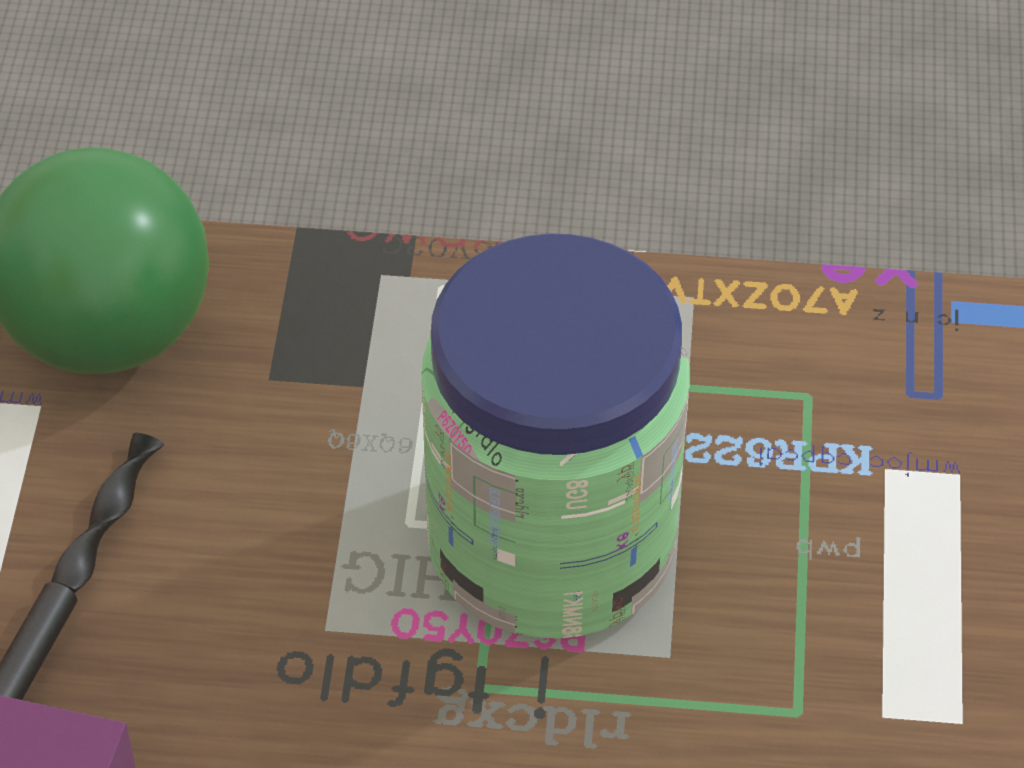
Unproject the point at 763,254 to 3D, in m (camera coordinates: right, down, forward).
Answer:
(0.191, -0.098, 2.098)

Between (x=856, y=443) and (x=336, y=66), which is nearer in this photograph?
(x=856, y=443)

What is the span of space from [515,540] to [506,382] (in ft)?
0.169

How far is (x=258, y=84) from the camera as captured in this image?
7.242 feet

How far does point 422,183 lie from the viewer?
7.028ft

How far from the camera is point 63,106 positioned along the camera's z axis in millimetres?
2192

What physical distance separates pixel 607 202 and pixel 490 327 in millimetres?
1427

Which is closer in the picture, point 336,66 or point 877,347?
point 877,347

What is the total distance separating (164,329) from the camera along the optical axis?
79.9 cm

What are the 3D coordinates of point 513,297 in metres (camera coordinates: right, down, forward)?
(0.000, -0.022, 0.718)

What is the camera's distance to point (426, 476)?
2.478 feet

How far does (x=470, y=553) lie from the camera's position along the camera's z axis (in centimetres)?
74.7

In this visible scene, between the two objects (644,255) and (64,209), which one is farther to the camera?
(644,255)

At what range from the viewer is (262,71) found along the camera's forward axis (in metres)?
2.216

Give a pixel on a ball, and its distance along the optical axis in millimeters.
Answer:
[98,260], 781 millimeters

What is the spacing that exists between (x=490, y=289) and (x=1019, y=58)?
1.581 metres

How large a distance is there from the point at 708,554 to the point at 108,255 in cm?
19.1

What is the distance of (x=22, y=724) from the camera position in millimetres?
689
